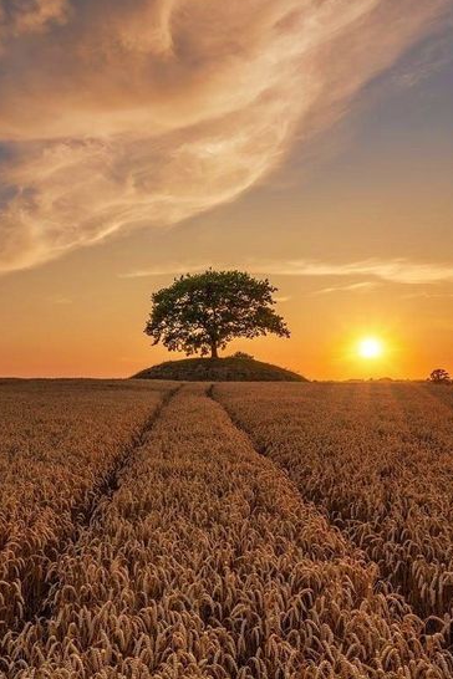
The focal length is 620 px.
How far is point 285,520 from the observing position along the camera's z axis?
6.59 metres

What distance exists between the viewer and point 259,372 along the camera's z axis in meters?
73.3

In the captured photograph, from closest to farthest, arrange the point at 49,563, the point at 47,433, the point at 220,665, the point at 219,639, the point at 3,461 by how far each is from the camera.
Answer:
the point at 220,665 < the point at 219,639 < the point at 49,563 < the point at 3,461 < the point at 47,433

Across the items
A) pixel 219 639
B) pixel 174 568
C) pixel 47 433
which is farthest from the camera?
pixel 47 433

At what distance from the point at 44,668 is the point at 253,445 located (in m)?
11.4

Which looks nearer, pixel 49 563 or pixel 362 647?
pixel 362 647

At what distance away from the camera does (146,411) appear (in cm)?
2404

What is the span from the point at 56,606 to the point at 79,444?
849 cm

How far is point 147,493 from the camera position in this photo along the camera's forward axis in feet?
25.7

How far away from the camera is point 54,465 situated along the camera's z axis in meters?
10.1

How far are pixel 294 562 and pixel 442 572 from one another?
1225 mm

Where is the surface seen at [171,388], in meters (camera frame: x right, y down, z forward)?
(-4.15, 3.76, 45.83)

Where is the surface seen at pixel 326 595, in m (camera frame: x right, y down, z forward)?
(0.72, 1.85, 4.38)

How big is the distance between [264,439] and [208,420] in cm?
379

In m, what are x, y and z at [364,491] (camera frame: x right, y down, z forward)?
(1.78, 1.99, 7.95)

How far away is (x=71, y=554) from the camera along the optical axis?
19.9 feet

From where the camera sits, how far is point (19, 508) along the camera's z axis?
7.26m

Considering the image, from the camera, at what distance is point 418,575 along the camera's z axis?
16.7 feet

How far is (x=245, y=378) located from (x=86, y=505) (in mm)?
62451

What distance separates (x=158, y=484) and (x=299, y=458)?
156 inches

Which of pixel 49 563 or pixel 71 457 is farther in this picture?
pixel 71 457

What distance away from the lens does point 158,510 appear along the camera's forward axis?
7.18 m

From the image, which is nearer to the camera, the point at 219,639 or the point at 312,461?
the point at 219,639
